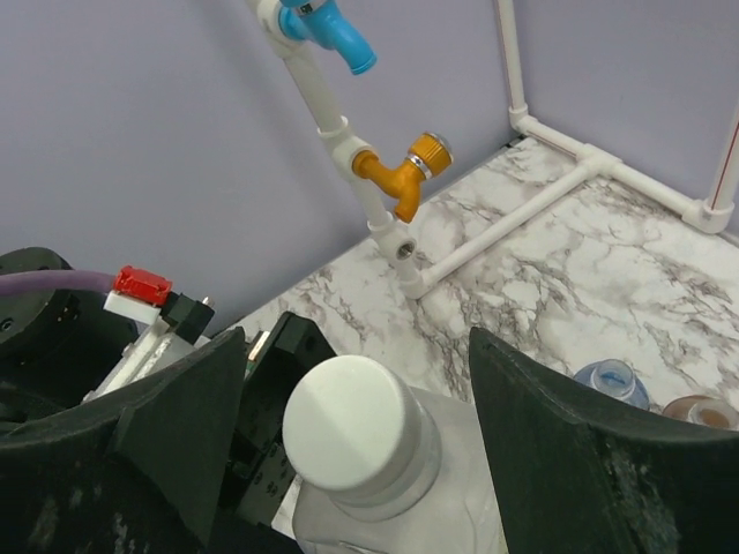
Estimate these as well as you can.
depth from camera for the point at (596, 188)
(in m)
about 0.717 m
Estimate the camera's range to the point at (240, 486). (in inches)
about 8.8 in
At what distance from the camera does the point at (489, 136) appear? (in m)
about 0.859 m
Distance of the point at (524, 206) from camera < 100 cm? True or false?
true
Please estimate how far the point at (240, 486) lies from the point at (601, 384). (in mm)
about 280 mm
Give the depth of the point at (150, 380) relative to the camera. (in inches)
about 4.0 in
